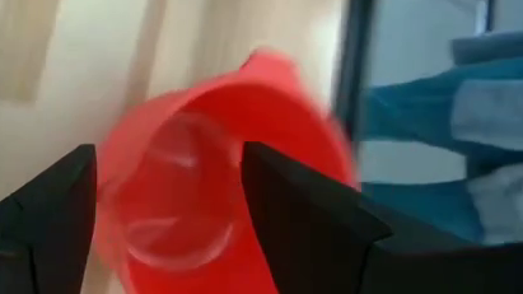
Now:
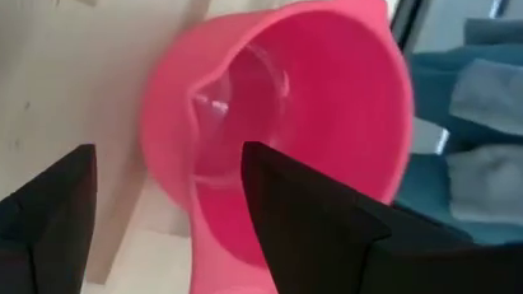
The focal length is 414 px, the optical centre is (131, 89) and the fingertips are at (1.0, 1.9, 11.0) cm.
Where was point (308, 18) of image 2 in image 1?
[225, 93]
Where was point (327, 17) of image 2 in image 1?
[239, 91]
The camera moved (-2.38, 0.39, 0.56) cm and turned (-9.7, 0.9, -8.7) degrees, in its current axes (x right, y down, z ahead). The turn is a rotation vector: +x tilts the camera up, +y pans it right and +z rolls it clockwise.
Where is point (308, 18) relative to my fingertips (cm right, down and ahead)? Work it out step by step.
Same point in image 1: (225, 93)
Lens distortion: small
Without the rotation = (225, 93) rotated by (9.7, -0.9, 8.7) degrees = (223, 37)
Shift in x = 223 − 308 = -85 px
Pixels from centre = 223 − 131 = 92 px
Depth = (focal length × move right − pixels from centre × move ahead) / shift = (414 × (-2.38) − 92 × 0.56) / (-85) = (-985.32 − 51.52) / (-85) = -1036.84 / (-85) = 12.2 cm
Right of the camera = (x − centre x) × depth / focal length = (308 − 131) × 12.2 / 414 = 5.2 cm
Down from the camera = (y − centre y) × depth / focal length = (18 − 89) × 12.2 / 414 = -2.1 cm
From the fingertips = (right, down, depth) − fingertips = (5.2, -2.1, 12.2) − (1.0, 1.9, 11.0) = (4.2, -4.0, 1.2) cm
Between the fingers? no
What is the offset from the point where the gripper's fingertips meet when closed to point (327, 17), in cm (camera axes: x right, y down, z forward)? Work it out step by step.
Same point in image 1: (239, 91)
Lens distortion: small
Without the rotation = (239, 91) rotated by (9.7, -0.9, 8.7) degrees = (237, 37)
Shift in x = 237 − 327 = -90 px
Pixels from centre = 237 − 131 = 106 px
Depth = (focal length × move right − pixels from centre × move ahead) / shift = (414 × (-2.38) − 106 × 0.56) / (-90) = (-985.32 − 59.36) / (-90) = -1044.68 / (-90) = 11.6 cm
Right of the camera = (x − centre x) × depth / focal length = (327 − 131) × 11.6 / 414 = 5.5 cm
Down from the camera = (y − centre y) × depth / focal length = (17 − 89) × 11.6 / 414 = -2.0 cm
From the fingertips = (right, down, depth) − fingertips = (5.5, -2.0, 11.6) − (1.0, 1.9, 11.0) = (4.5, -3.9, 0.6) cm
Between the fingers? no
